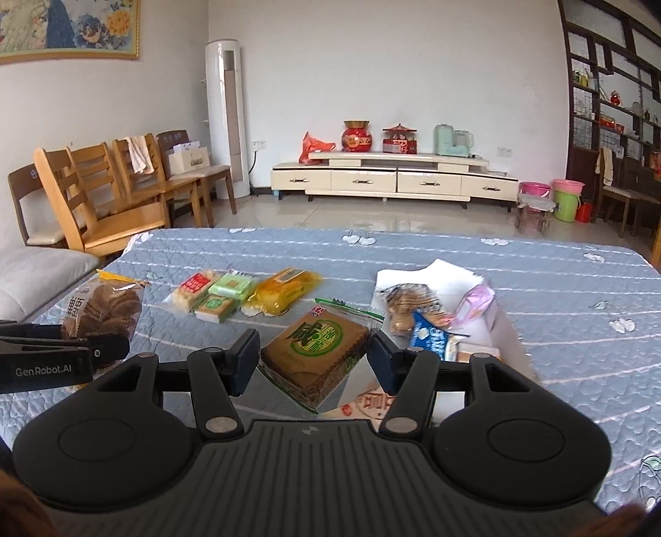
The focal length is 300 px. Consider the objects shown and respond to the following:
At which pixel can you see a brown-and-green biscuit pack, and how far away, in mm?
(316,351), 112 mm

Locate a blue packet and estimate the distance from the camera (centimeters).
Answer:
(430,340), 27.0 centimeters

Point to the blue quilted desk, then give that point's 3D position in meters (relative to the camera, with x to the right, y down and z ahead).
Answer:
(558, 290), at (0.411, 0.049, 0.394)

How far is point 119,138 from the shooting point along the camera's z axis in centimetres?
174.9

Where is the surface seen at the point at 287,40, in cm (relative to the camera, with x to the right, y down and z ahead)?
(-24.9, -206.8, 234.6)

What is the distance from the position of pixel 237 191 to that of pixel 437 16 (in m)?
2.57

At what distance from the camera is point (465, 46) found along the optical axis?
1.99 meters

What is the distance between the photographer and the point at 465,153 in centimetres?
234.1

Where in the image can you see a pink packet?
(475, 304)

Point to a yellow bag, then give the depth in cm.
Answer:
(285, 291), 39.4 cm

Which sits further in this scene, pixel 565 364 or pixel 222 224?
pixel 222 224

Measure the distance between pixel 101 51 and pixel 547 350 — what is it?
254.1 centimetres

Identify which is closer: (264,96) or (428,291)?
(428,291)

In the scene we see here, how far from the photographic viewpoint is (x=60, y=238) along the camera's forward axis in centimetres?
101.6

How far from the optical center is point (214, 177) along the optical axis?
2.19 meters

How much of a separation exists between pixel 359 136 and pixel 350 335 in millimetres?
2658

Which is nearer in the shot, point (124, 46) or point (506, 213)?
point (124, 46)

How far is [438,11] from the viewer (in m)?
1.90

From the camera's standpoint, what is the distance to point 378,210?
2.49m

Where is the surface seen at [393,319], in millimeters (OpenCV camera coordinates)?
(90, 66, 334)

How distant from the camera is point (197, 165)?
2.25 meters

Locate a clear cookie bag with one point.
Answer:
[406,306]

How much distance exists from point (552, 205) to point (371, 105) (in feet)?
5.67
